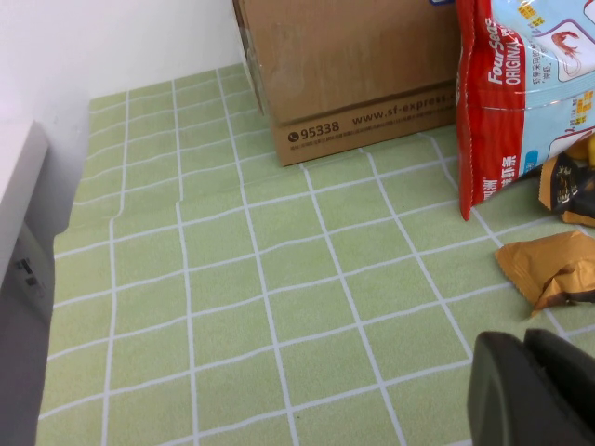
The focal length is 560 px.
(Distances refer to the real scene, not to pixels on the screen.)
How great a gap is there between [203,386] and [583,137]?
0.264 m

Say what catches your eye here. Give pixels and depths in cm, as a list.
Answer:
- small brown packet (553, 269): 29.2 cm

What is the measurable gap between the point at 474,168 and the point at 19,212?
397 millimetres

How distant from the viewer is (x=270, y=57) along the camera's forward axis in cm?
38.3

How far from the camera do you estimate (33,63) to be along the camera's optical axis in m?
0.571

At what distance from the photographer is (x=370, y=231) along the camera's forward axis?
0.375 m

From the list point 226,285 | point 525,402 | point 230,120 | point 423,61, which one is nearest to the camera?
point 525,402

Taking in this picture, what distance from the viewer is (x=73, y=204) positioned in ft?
1.515

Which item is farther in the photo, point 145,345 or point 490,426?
point 145,345

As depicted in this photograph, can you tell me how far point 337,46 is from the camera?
0.386m

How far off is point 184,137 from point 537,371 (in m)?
0.458

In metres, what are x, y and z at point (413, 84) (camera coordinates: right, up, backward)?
(0.088, 0.109, -0.416)

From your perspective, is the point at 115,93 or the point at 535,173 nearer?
the point at 535,173

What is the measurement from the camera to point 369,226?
37.9cm

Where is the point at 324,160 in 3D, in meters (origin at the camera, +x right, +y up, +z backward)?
(0.025, 0.056, -0.447)

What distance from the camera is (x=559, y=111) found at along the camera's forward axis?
0.320m

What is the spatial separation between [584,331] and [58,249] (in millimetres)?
348

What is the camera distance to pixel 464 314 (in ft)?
1.020
